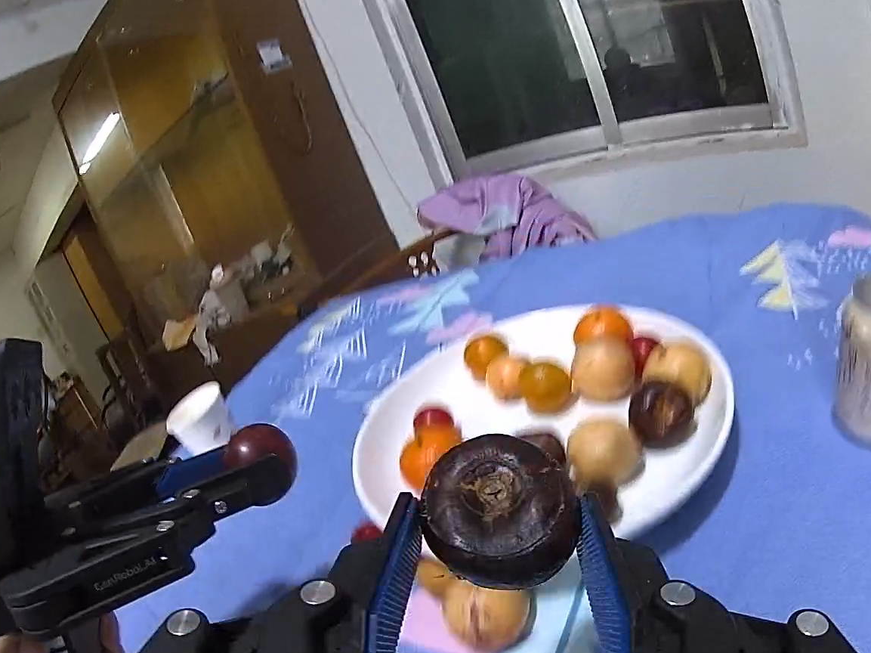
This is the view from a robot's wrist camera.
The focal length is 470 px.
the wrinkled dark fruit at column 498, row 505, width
Roughly 0.039m.
